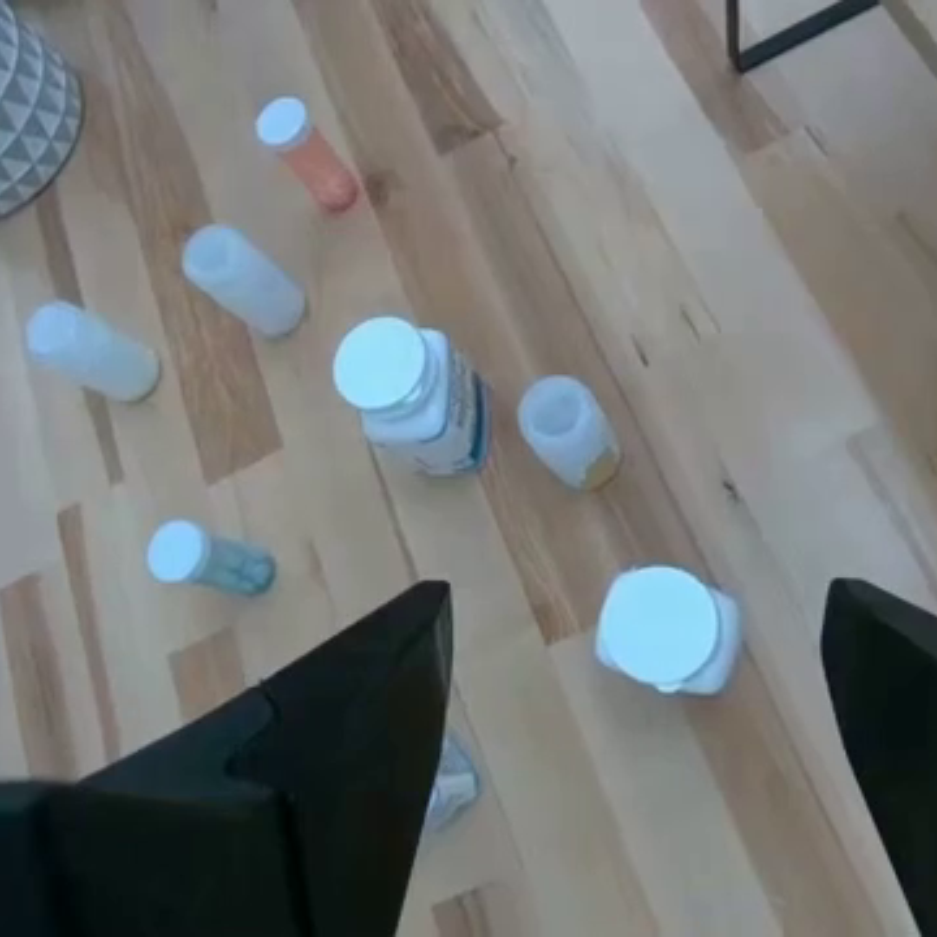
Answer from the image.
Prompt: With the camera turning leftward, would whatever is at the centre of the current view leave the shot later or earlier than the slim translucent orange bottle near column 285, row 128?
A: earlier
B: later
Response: A

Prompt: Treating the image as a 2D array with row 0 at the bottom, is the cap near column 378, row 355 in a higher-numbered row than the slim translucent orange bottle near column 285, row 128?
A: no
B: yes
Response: A

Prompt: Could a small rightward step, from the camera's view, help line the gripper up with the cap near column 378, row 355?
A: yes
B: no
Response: B

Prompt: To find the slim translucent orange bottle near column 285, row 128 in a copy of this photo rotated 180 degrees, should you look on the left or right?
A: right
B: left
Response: A

